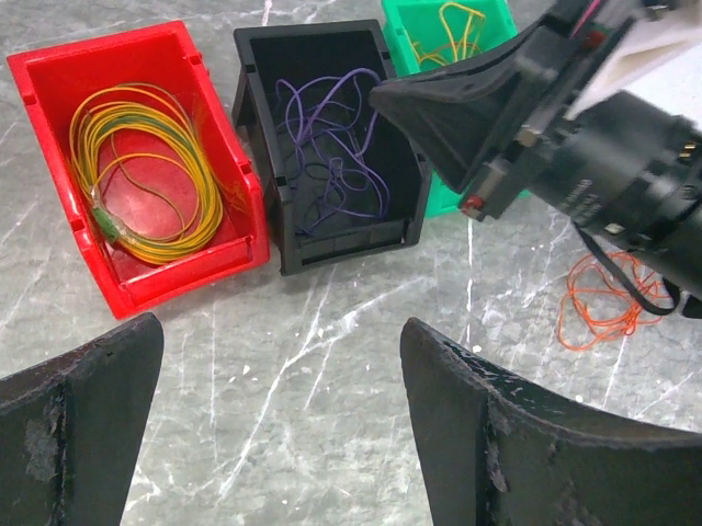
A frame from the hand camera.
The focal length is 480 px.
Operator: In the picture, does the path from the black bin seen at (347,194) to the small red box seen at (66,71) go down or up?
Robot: up
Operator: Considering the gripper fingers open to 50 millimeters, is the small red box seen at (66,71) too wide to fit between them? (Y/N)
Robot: Y.
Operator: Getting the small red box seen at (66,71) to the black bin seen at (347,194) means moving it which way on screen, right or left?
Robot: right
